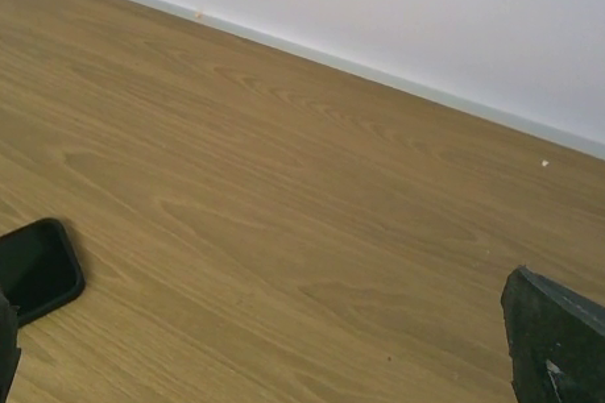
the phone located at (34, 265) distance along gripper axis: 23.1 centimetres
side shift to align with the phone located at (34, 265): Left 16.9 centimetres
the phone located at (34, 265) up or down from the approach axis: Down
